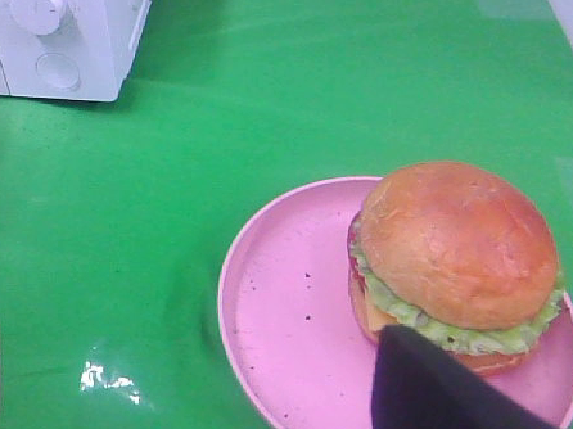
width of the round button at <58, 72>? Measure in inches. Roughly 1.3 inches.
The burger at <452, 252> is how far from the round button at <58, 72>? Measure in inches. Roughly 12.9 inches.
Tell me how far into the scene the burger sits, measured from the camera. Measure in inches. Roughly 13.3 inches.
